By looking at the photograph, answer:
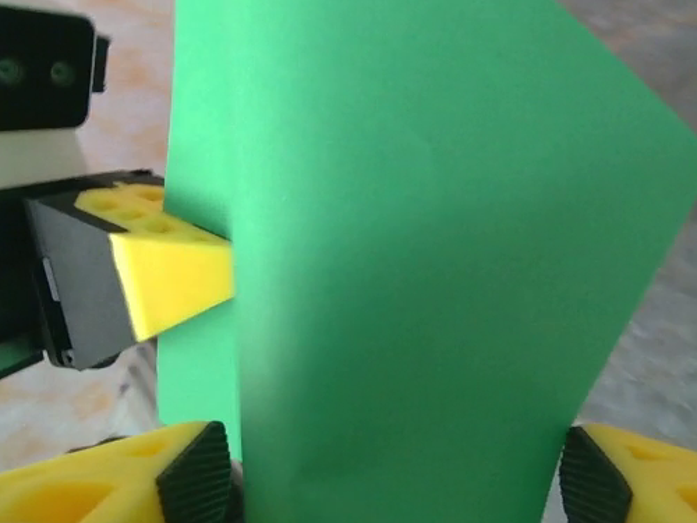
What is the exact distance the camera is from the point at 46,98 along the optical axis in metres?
0.197

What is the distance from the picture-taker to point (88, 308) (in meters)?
0.183

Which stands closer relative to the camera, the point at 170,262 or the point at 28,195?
the point at 170,262

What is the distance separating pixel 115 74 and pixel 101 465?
0.696 meters

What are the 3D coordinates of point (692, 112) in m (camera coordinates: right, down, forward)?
(0.210, -0.091, 0.312)

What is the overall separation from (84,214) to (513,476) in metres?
0.149

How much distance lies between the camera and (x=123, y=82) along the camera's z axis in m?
0.683

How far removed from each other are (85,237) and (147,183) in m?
0.048

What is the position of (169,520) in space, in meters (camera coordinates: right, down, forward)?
(-0.024, 0.034, 0.075)

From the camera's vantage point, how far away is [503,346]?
9.2 cm

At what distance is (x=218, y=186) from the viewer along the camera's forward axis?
17.9 centimetres

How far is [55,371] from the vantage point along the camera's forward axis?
0.742 meters

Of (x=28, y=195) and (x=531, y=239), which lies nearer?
(x=531, y=239)

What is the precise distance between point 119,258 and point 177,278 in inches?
0.69

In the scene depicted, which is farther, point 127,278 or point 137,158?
point 137,158

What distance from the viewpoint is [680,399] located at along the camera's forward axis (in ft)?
0.916

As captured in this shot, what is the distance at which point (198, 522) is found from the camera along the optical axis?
85 millimetres

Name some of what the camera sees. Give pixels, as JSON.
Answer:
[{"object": "curved paper", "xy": [402, 261]}]
